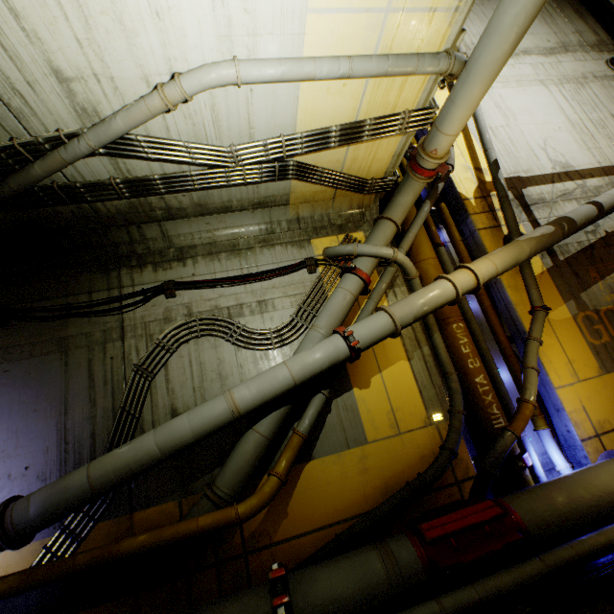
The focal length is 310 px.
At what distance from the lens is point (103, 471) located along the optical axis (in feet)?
13.5

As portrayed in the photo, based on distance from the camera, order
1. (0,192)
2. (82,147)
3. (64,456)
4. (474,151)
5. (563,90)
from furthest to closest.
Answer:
1. (563,90)
2. (474,151)
3. (64,456)
4. (0,192)
5. (82,147)

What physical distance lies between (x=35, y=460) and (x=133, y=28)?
6.42 meters

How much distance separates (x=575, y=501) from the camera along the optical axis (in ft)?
15.2

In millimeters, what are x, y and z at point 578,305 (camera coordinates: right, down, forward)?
(6500, -35, 7363)

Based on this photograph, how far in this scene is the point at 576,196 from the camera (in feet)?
28.3

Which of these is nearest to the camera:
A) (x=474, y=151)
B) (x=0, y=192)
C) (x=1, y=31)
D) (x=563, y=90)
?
(x=1, y=31)

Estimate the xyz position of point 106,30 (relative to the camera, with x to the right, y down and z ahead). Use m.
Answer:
(-2.20, -3.03, 3.37)

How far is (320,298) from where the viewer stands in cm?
660

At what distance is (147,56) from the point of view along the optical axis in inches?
145

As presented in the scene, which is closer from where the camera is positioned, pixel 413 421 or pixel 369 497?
pixel 369 497

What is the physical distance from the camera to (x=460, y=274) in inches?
231

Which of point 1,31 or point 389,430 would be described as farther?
point 389,430

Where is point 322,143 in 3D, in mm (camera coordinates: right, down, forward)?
(275, -2843, 5336)

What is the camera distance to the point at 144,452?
423 cm

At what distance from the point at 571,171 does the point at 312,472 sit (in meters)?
10.9

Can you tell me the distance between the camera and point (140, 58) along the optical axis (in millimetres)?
3678

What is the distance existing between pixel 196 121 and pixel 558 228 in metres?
7.34

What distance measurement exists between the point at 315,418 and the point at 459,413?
2.85 metres

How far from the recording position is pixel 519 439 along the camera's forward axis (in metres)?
5.39

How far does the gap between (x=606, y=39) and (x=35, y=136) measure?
18670 millimetres

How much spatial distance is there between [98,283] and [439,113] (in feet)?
23.5

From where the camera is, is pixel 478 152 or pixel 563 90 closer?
pixel 478 152
